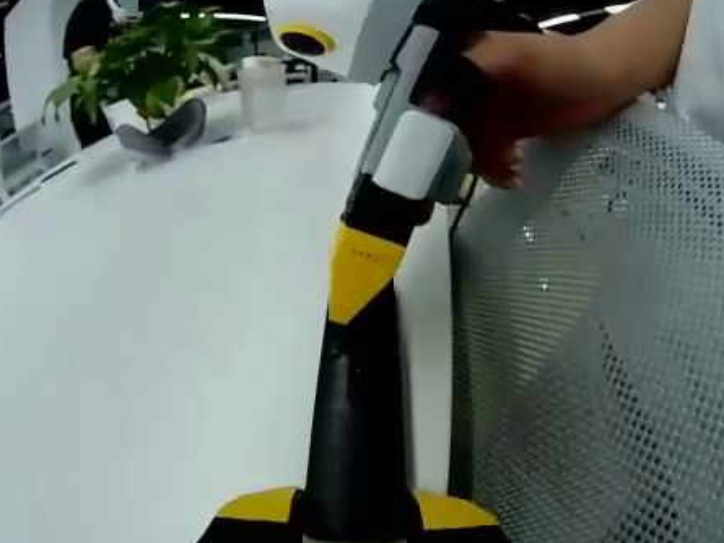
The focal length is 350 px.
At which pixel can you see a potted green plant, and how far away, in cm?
(147, 64), 44.2 cm

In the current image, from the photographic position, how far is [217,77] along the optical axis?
0.62m

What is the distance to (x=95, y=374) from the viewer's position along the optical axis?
0.518 ft

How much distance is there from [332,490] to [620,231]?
153 millimetres

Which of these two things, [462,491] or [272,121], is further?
[272,121]

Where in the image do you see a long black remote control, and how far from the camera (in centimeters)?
(350, 421), 12.6 centimeters

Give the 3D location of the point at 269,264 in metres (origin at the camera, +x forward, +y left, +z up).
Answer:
(0.244, 0.067, 0.006)

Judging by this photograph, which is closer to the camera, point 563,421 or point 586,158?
point 563,421

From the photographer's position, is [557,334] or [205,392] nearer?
[557,334]

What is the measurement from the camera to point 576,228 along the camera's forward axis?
0.14 metres

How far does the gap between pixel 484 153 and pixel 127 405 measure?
22.2 centimetres

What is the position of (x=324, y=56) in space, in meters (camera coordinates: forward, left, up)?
(0.142, 0.017, 0.105)

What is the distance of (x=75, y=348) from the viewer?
0.568ft

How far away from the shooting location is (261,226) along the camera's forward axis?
11.37 inches

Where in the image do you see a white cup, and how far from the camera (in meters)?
(261, 90), 0.515 meters

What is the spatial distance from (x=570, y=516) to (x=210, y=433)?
0.16 m

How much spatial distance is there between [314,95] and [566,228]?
3.334 feet

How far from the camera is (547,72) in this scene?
124 millimetres

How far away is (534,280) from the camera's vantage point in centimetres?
15.5

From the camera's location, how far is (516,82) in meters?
0.12

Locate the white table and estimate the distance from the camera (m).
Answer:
(98, 356), 0.169 m
